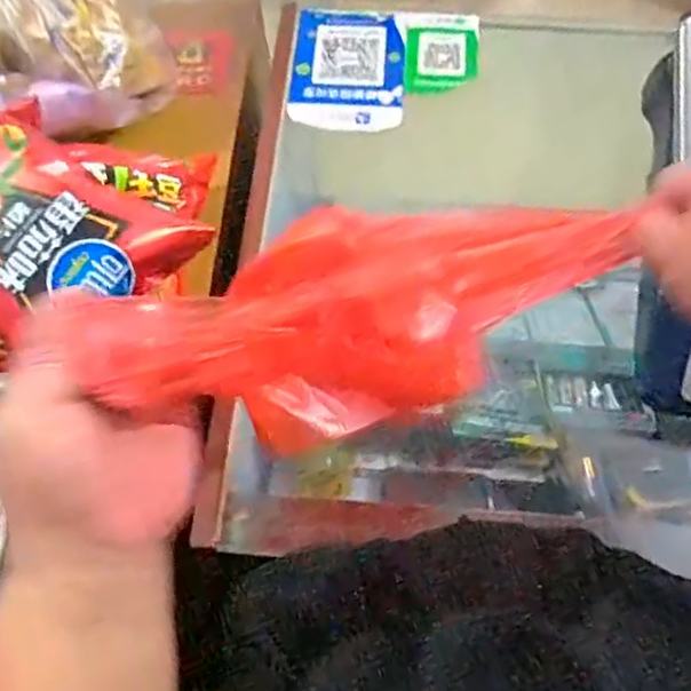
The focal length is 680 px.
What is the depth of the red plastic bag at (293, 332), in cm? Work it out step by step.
Endpoints: (81, 391), (636, 211)
Physical size ≈ 27.4 cm
Size in the image = √((636 - 81)² + (391 - 211)²) = 583 px
Distance = focal length · physical size / size in the image = 680 · 27.4 / 583 = 32.0 cm
